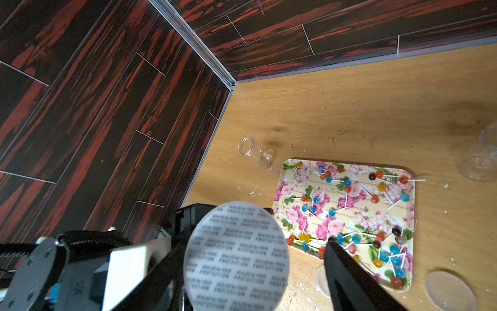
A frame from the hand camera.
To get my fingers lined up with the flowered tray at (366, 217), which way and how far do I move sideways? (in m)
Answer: right 0.243
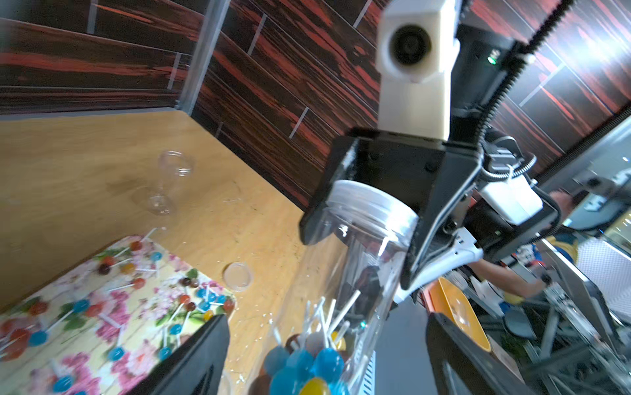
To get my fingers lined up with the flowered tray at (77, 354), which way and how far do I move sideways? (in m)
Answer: left 0.289
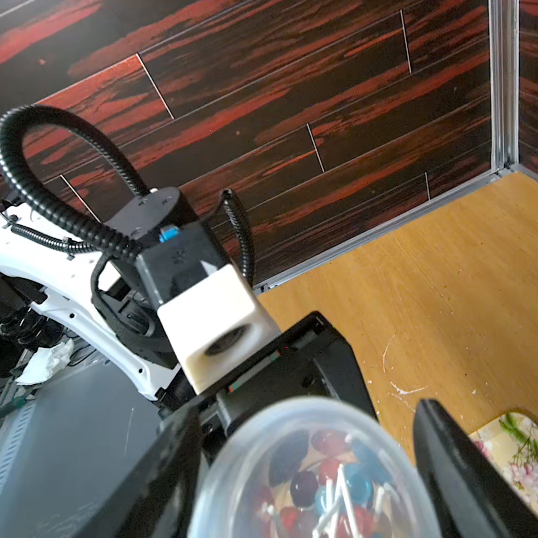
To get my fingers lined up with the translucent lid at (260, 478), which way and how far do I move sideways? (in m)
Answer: left 0.011
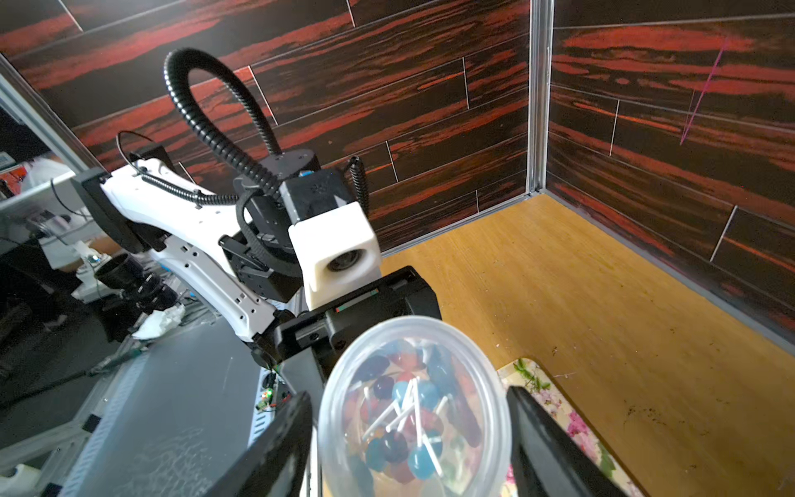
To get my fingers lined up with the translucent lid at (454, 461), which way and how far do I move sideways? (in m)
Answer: right 0.014
